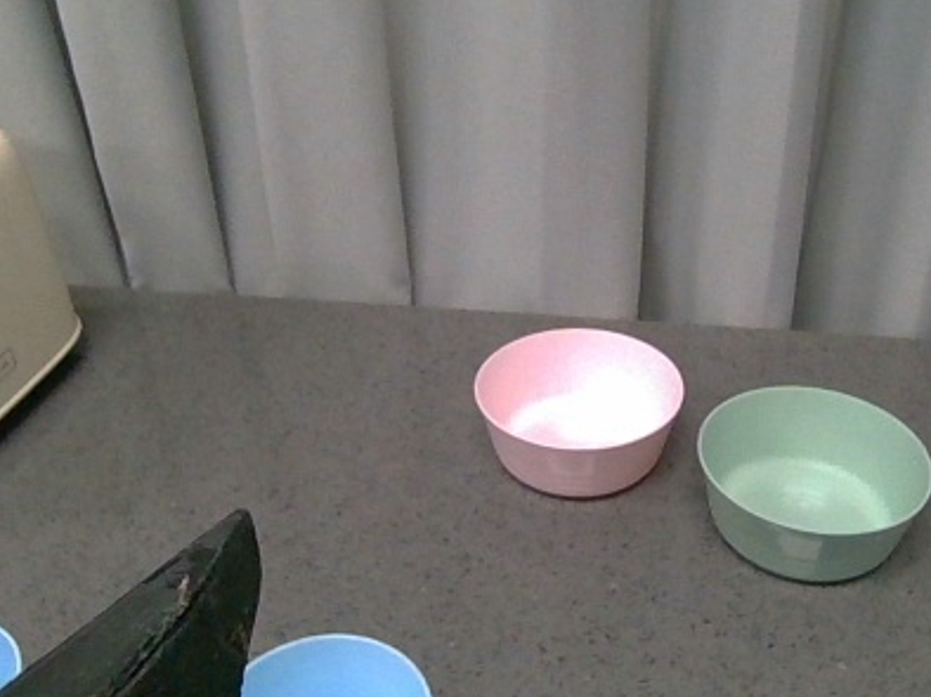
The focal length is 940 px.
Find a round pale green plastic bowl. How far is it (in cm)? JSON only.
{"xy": [818, 480], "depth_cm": 52.8}
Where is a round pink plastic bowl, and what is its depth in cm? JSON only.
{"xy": [577, 402], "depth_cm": 59.2}
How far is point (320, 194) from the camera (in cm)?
66.8
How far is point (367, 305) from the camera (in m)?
0.71
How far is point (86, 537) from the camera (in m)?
0.50
